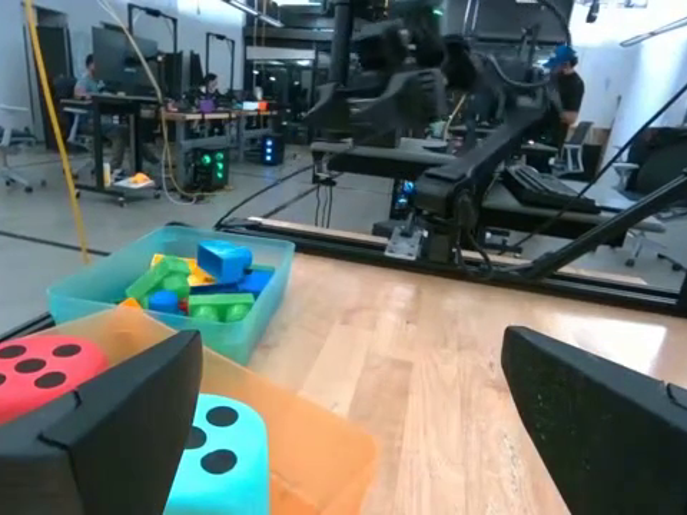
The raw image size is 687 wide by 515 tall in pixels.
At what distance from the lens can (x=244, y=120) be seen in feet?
17.048

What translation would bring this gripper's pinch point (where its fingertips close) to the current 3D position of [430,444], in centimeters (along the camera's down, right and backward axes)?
(12.7, 6.6, -26.0)

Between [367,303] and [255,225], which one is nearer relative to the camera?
[367,303]

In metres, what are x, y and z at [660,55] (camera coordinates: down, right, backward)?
(-1.820, 2.836, -4.384)

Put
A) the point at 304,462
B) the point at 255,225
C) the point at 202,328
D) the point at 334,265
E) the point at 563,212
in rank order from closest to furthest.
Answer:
the point at 304,462, the point at 202,328, the point at 334,265, the point at 255,225, the point at 563,212

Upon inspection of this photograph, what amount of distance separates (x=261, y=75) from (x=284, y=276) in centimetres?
509.3

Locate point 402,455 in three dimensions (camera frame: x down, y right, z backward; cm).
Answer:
(15.0, 4.4, -35.3)

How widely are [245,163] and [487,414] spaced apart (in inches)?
226.33

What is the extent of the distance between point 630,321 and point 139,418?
0.725 m

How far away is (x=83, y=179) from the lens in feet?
14.388

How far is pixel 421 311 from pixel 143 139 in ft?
14.809

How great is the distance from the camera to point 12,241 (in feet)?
9.451

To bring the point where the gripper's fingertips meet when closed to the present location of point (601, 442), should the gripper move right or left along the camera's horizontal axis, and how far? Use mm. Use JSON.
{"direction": "right", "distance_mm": 41}

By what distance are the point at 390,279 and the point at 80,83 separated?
14.291ft

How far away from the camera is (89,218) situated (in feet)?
11.530

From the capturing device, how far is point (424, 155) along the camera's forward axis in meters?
1.100

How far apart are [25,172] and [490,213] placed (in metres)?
5.122

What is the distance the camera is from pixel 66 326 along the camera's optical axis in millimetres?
339

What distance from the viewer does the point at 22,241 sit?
2.900 metres

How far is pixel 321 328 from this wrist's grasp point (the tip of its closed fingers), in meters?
0.427

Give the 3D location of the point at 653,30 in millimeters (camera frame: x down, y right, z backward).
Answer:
(-2015, 2739, -4330)

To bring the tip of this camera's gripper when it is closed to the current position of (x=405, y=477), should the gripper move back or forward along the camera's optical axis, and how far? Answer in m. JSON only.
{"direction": "forward", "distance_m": 0.223}

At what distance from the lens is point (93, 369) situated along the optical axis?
27.4cm

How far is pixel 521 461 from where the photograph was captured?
0.364m

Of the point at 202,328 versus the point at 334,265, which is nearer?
the point at 202,328

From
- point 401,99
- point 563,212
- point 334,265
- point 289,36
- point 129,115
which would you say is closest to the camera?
point 401,99

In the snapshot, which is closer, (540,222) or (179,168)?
(540,222)
